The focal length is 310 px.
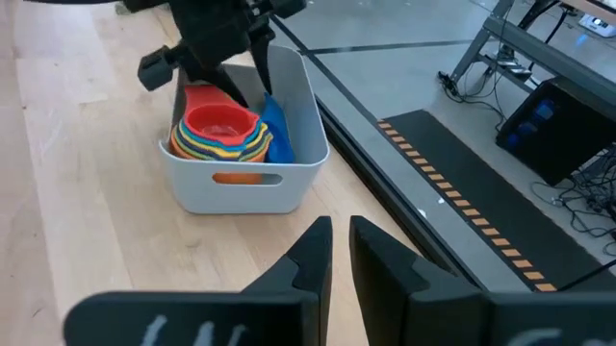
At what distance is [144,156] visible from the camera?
0.320 metres

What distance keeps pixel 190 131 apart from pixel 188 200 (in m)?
0.062

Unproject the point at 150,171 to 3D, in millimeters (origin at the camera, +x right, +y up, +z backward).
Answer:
(-158, 4, -310)

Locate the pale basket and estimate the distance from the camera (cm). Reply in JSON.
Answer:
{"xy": [242, 187], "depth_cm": 27.0}

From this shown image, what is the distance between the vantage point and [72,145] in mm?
307

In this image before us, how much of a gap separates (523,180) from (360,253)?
84.47 inches

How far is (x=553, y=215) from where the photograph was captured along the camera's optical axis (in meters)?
1.687

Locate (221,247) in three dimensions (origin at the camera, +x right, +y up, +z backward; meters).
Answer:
(-0.077, -0.064, -0.276)

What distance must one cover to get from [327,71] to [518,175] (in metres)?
1.361

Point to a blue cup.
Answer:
(277, 130)

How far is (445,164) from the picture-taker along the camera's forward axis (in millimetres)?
1760

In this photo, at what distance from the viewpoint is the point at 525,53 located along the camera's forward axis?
200.3cm

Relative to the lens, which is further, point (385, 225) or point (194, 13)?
point (385, 225)

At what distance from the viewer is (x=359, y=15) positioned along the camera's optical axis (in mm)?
2931

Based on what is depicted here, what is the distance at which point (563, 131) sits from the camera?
1.737 metres

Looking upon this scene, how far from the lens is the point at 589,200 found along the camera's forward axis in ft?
5.983

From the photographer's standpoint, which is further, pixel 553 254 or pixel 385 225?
pixel 553 254

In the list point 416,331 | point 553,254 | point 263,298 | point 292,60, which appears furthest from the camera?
point 553,254

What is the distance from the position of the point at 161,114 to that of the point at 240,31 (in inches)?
6.49
